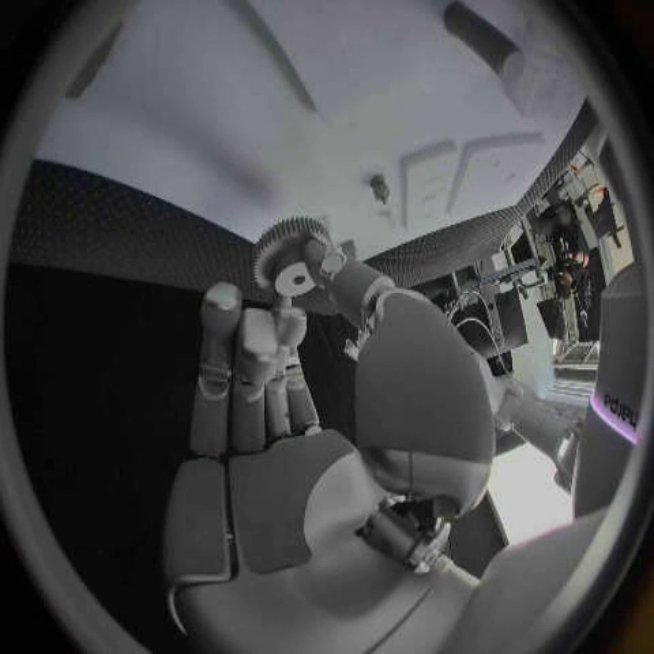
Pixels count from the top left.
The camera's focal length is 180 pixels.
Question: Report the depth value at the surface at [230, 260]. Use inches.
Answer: 8.2 in, roughly.

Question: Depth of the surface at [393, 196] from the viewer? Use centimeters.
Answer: The camera is 16.7 cm from the surface at [393, 196].

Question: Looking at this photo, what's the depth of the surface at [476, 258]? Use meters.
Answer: Approximately 0.440 m.

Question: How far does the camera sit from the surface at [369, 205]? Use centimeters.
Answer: It's roughly 17.4 cm from the lens.

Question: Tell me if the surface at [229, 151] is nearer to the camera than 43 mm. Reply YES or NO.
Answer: NO

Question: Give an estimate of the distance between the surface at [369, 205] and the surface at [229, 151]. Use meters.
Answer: ~0.140 m

